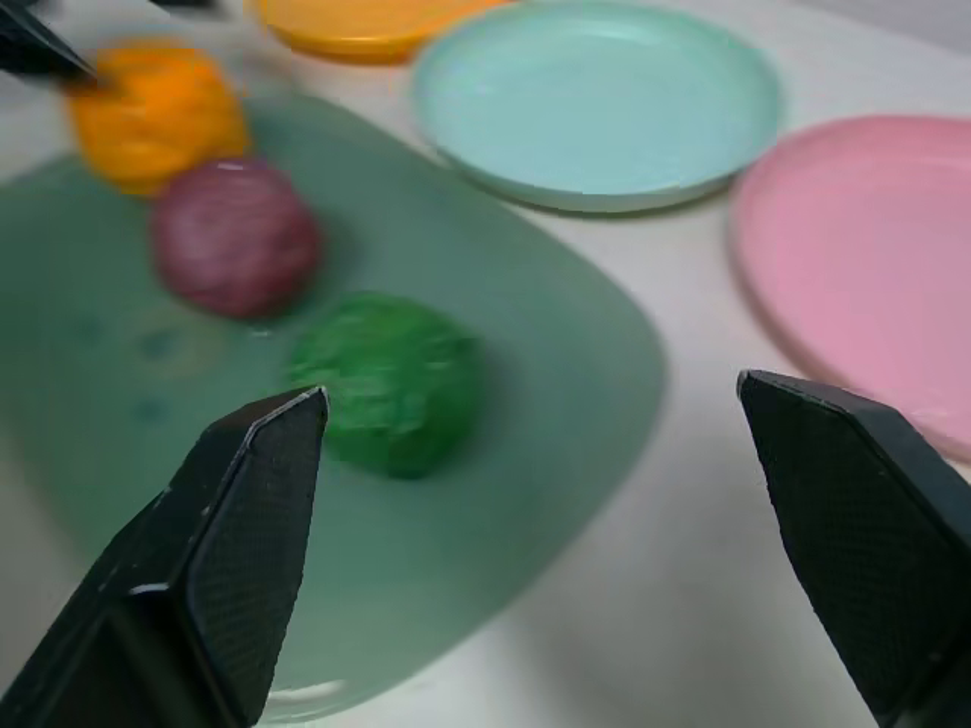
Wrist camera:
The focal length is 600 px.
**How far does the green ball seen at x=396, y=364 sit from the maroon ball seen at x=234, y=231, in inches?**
Roughly 3.4 in

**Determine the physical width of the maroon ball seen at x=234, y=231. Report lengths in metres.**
Roughly 0.059 m

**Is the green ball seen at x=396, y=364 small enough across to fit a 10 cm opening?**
Yes

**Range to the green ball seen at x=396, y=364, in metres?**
Roughly 0.168 m

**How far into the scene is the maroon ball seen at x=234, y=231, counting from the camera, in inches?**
Roughly 8.1 in

